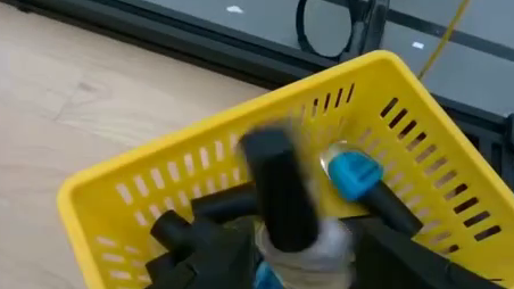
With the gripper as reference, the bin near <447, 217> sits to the right.
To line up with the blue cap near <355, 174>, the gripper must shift right.
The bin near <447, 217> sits 168 millimeters from the camera.
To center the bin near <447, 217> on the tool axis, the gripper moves 73 millimeters right and 25 millimeters down.
